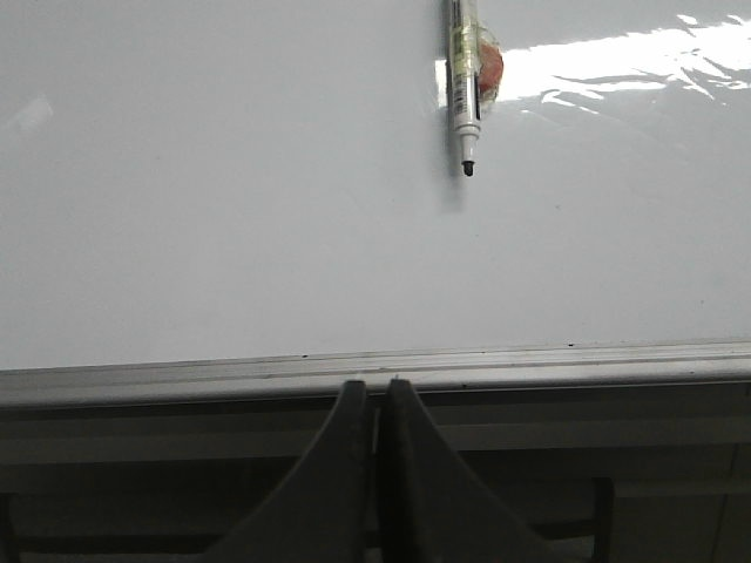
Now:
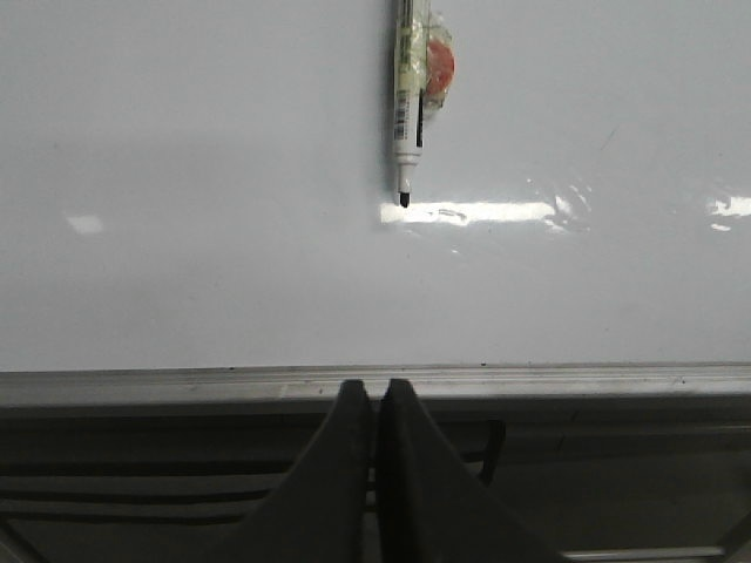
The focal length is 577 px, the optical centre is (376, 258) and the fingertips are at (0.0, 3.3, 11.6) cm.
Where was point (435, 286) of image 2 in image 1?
[509, 263]
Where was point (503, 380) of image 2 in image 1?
[596, 360]
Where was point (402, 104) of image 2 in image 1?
[459, 85]
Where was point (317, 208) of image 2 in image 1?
[385, 195]
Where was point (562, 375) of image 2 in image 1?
[663, 353]
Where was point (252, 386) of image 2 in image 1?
[326, 373]
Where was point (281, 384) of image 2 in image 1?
[355, 370]
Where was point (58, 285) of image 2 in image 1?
[145, 280]
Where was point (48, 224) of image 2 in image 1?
[146, 226]
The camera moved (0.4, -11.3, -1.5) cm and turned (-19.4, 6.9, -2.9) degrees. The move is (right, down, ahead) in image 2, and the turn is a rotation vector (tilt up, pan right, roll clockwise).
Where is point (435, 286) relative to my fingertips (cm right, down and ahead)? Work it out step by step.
Same point in image 1: (509, 263)
Lens distortion: small
Corrected for the turn = (509, 263) rotated by (19.4, -6.9, 2.9) degrees = (447, 68)
Shift in y = 68 - 286 = -218 px
Pixels from centre = 68 - 258 = -190 px
Depth = (focal length × move down - pixels from centre × move ahead) / shift = (577 × (-11.3) - (-190) × (-1.5)) / (-218) = (-6520.1 - 285) / (-218) = -6805.1 / (-218) = 31.2 cm
Right of the camera = (x - centre x) × depth / focal length = (435 - 376) × 31.2 / 577 = 3.2 cm
Down from the camera = (y - centre y) × depth / focal length = (286 - 258) × 31.2 / 577 = 1.5 cm
Offset = (right, down, depth) - fingertips = (3.2, 1.5, 31.2) - (0.0, 3.3, 11.6) = (3.2, -1.8, 19.6) cm
Between the fingers? no
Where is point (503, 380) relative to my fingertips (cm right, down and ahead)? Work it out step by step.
Same point in image 1: (596, 360)
Lens distortion: small
Corrected for the turn = (596, 360) rotated by (19.4, -6.9, 2.9) degrees = (518, 171)
Shift in y = 171 - 380 = -209 px
Pixels from centre = 171 - 258 = -87 px
Depth = (focal length × move down - pixels from centre × move ahead) / shift = (577 × (-11.3) - (-87) × (-1.5)) / (-209) = (-6520.1 - 130.5) / (-209) = -6650.6 / (-209) = 31.8 cm
Right of the camera = (x - centre x) × depth / focal length = (503 - 376) × 31.8 / 577 = 7.0 cm
Down from the camera = (y - centre y) × depth / focal length = (380 - 258) × 31.8 / 577 = 6.7 cm
Offset = (right, down, depth) - fingertips = (7.0, 6.7, 31.8) - (0.0, 3.3, 11.6) = (7.0, 3.4, 20.2) cm
Between the fingers? no
